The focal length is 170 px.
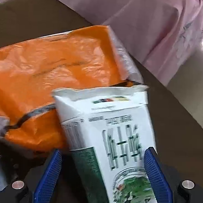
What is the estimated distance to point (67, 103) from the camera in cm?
10.4

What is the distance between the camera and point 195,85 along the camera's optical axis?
110.3 cm

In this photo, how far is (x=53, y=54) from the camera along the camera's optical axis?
14.5 centimetres

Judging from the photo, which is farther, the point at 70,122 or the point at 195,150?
the point at 195,150

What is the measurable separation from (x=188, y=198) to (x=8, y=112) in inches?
4.84

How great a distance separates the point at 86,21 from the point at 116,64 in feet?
0.50

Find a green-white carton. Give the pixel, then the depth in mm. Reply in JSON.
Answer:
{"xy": [116, 144], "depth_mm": 103}

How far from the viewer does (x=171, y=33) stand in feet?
0.93

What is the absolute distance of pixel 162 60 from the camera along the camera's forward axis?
0.33m

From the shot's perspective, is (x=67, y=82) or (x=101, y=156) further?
(x=67, y=82)

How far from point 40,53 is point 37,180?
0.11m

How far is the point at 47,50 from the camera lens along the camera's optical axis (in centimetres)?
14.6

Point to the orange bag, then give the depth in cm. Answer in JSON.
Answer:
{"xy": [47, 78], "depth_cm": 13.4}

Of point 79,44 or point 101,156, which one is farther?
point 79,44

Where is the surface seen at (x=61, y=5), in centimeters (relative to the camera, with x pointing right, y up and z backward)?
(-7.2, 17.5, -26.8)

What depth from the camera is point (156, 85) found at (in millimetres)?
240

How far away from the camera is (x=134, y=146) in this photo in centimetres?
10.7

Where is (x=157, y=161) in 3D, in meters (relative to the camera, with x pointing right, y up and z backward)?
(0.033, -0.035, -0.093)

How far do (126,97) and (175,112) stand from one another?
5.64 inches
